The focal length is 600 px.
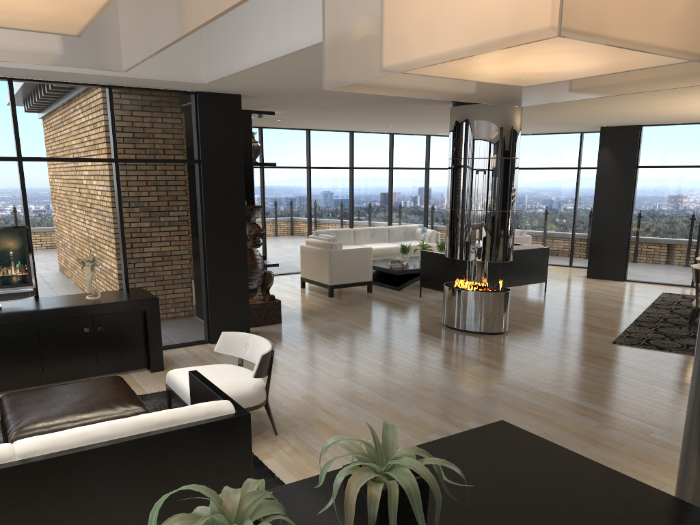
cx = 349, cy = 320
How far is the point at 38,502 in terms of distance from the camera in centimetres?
250

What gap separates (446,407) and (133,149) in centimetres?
405

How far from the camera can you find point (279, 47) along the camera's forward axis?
444 cm

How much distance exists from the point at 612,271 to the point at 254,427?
28.6 ft

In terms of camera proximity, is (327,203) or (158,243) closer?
(158,243)

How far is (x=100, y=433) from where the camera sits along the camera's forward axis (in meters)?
2.65

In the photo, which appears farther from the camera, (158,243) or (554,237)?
(554,237)

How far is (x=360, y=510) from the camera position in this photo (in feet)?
4.56

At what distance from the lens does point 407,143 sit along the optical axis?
1280cm

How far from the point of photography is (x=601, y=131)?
35.4 ft

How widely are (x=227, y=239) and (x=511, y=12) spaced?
625cm

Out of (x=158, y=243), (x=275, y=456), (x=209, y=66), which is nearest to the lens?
(x=275, y=456)

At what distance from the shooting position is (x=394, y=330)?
7.54 m

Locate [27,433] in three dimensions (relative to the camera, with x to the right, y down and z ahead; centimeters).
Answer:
(-187, 66, 349)

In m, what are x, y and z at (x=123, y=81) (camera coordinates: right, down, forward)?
(-2.12, -2.24, 5.65)

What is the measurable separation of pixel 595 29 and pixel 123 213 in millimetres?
6139

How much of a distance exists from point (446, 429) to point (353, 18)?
12.8ft

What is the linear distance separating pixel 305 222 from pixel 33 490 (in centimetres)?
973

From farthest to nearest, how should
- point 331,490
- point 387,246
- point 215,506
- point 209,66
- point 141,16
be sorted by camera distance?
point 387,246, point 209,66, point 331,490, point 215,506, point 141,16

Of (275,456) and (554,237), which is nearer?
(275,456)

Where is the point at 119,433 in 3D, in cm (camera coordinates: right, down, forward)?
(-103, 50, 268)

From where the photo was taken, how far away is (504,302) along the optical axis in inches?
285

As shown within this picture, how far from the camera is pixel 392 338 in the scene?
283 inches
